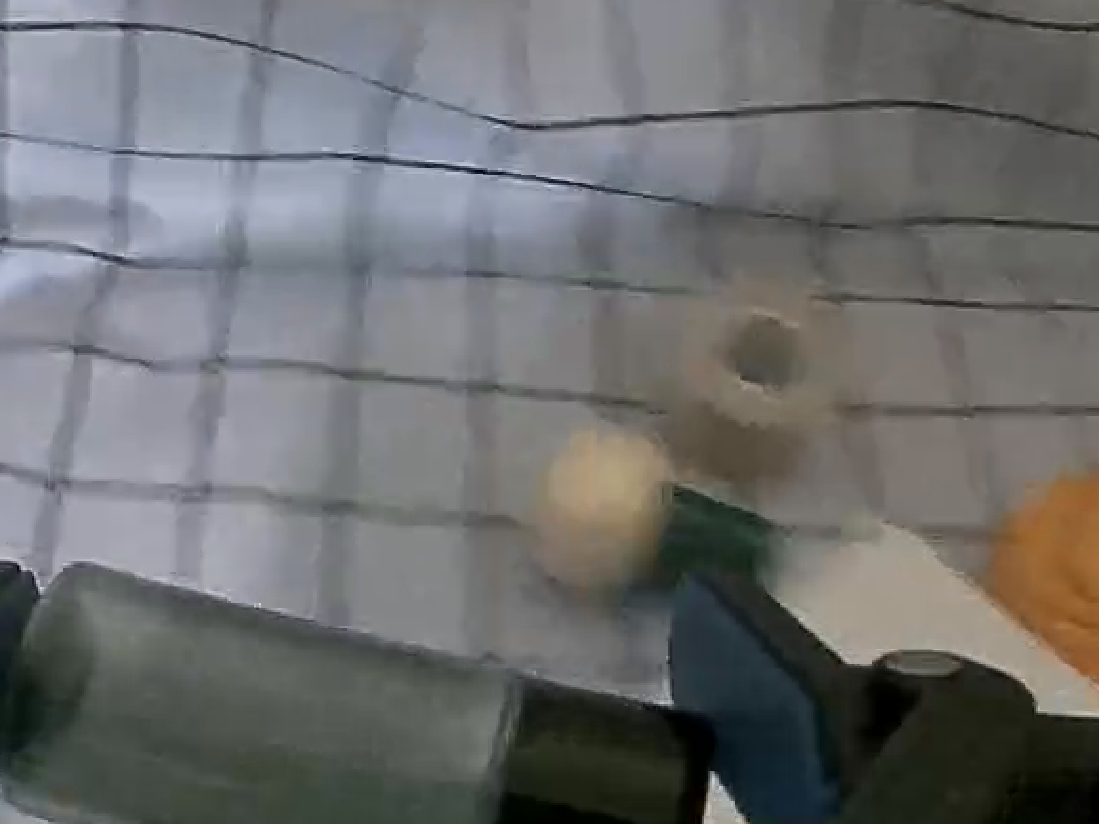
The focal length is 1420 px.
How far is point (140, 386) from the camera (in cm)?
36.5
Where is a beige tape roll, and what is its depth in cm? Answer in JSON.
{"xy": [750, 397], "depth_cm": 32.8}
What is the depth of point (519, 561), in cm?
33.0
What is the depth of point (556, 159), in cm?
41.1
